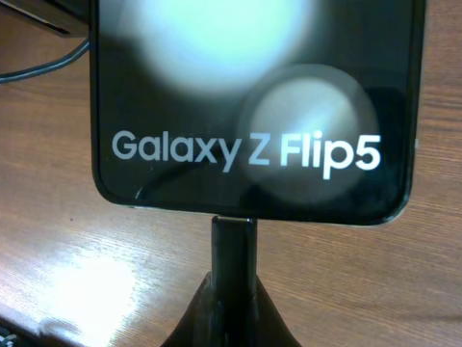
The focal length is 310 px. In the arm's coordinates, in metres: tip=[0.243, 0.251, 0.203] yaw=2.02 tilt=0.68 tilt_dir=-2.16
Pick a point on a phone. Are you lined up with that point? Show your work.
Phone: pixel (255, 92)
Spot straight below the gripper: (324, 241)
Offset right in the picture ≈ 0.017 m, after correcting for the viewing angle (in raw pixels, the point is left of the landing spot)
Offset up in the picture ≈ 0.047 m
Picture right, in the arm's axes = (cos(yaw), sin(yaw)) = (cos(2.02), sin(2.02)) = (-0.434, 0.901)
Picture up, in the arm's axes = (-sin(yaw), cos(yaw)) = (-0.901, -0.434)
Move = offset right × picture right + offset up × picture up = 0.017 × (-0.434, 0.901) + 0.047 × (-0.901, -0.434) = (-0.050, -0.005) m
Goal = tip + move = (0.243, 0.251) + (-0.050, -0.005) = (0.193, 0.246) m
Distance to move = √((-0.050)² + (-0.005)²) = 0.050 m
Lined up (within 0.02 m)? 0.050 ≥ 0.02, so no
